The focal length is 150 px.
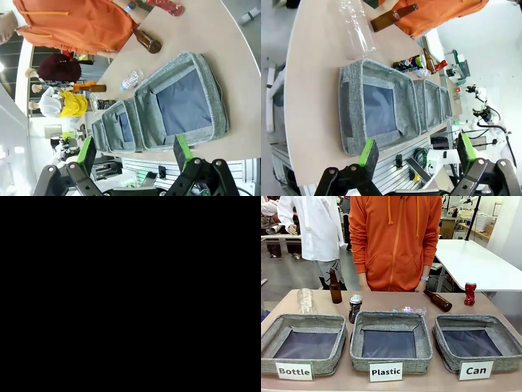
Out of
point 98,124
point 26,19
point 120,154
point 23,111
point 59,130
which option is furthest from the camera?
point 59,130

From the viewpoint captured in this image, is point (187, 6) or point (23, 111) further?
point (23, 111)

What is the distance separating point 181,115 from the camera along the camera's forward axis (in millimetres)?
444

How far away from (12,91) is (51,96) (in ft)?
10.735

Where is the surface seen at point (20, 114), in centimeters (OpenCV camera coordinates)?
(-364.5, 43.6, 392.9)

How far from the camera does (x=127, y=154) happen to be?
80.0 cm

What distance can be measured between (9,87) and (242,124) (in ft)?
19.667

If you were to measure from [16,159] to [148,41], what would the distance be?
4149 mm

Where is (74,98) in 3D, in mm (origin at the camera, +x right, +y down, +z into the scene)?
(-1060, -43, 2630)

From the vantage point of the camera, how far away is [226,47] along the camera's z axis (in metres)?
0.302

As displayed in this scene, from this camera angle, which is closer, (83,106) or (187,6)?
(187,6)

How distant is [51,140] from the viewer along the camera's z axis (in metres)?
4.988

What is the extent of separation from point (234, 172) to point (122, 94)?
66.6cm

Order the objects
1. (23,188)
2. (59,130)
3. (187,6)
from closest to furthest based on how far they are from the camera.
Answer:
(187,6) → (23,188) → (59,130)

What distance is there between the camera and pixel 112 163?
100.11 inches

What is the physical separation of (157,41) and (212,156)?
42.4 centimetres

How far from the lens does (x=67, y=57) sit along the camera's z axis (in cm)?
214.8

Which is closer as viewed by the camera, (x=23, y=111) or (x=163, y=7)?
(x=163, y=7)

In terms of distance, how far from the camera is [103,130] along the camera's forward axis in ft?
3.616

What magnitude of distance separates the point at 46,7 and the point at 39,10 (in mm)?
39

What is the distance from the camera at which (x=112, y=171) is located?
8.228ft

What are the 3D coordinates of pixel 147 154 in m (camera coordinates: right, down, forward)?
(0.076, 0.236, 0.627)

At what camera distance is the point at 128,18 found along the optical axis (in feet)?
2.079
